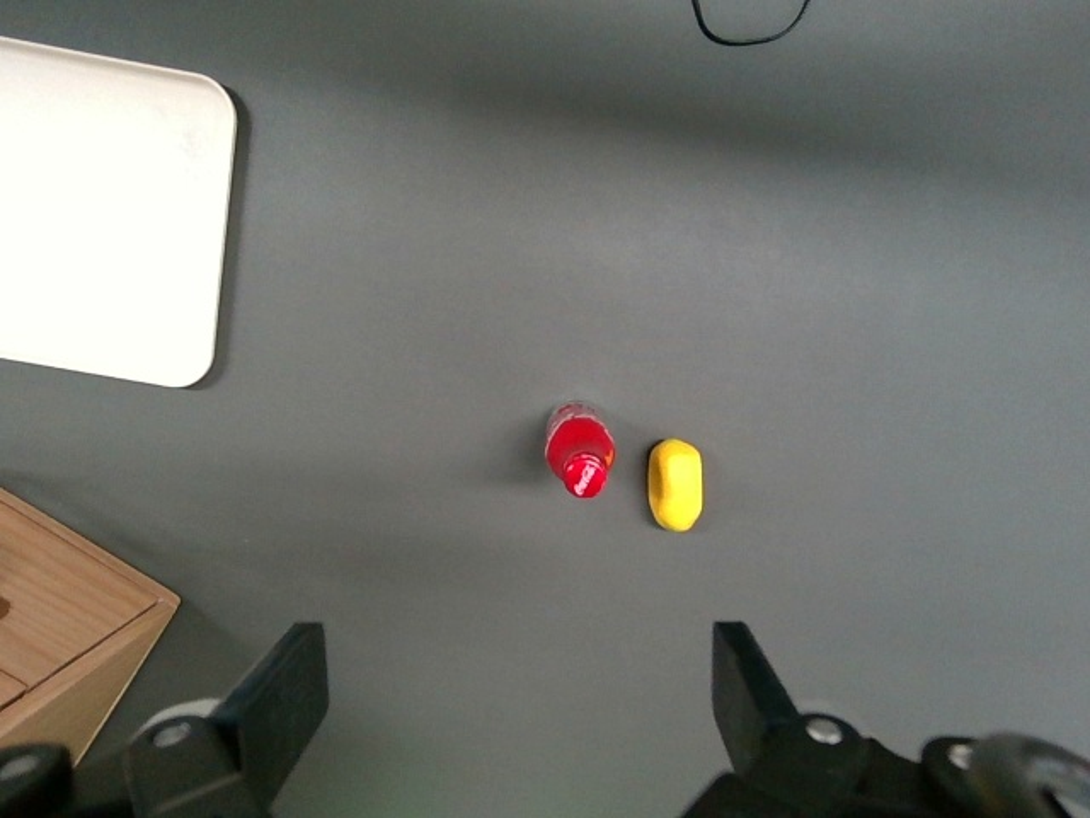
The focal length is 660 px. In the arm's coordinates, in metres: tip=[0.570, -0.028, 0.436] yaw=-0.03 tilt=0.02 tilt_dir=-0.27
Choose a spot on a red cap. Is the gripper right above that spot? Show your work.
Red cap: at (585, 476)
Where the gripper would land: (537, 403)
Offset right in the picture: about 0.033 m
Offset up in the picture: about -0.024 m
Picture right, in the arm's axes = (cos(yaw), sin(yaw)) = (cos(-0.03), sin(-0.03)) = (1.000, -0.030)
Picture up, in the arm's axes = (-sin(yaw), cos(yaw)) = (0.030, 1.000)
Move = offset right * picture right + offset up * picture up = 0.033 * (1.000, -0.030) + (-0.024) * (0.030, 1.000) = (0.032, -0.025) m
Goal = tip + move = (0.570, -0.028) + (0.032, -0.025) = (0.602, -0.053) m
Distance to move = sqrt(0.032^2 + (-0.025)^2) = 0.041 m
Lined up (within 0.02 m)? 0.041 >= 0.02, so no
